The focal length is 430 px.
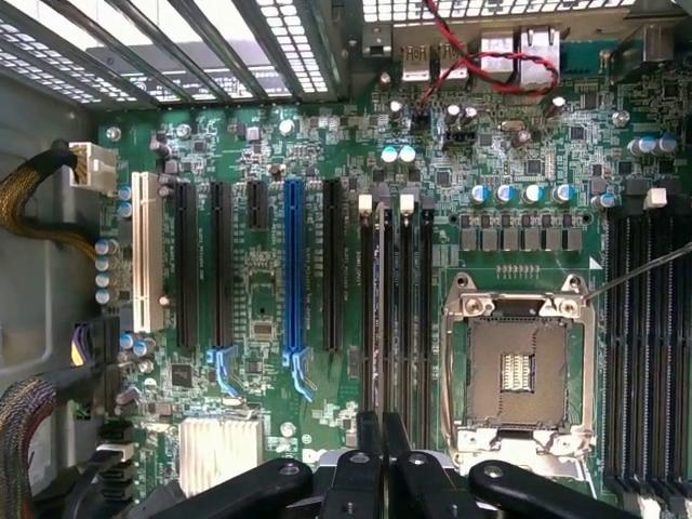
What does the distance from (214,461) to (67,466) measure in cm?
8.4

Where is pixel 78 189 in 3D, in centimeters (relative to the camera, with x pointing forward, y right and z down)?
(23.4, -14.8, -4.2)

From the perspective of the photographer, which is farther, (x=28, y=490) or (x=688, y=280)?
(x=688, y=280)

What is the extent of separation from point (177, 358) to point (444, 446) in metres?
0.155

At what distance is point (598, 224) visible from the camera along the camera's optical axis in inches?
8.47

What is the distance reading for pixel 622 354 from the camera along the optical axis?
212 millimetres

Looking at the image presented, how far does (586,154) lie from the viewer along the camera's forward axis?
215 millimetres

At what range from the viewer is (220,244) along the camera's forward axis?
9.05 inches

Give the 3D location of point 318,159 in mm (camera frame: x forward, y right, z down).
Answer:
(230, -14, -57)

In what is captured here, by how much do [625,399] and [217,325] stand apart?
0.709 ft

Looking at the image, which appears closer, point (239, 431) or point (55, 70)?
point (55, 70)

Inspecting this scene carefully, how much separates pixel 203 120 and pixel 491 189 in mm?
161

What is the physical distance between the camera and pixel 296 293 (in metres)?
0.227

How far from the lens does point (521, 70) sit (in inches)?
7.45

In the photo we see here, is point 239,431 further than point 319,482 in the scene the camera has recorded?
Yes

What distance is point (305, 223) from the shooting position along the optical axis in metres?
0.231

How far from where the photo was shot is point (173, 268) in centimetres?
23.9
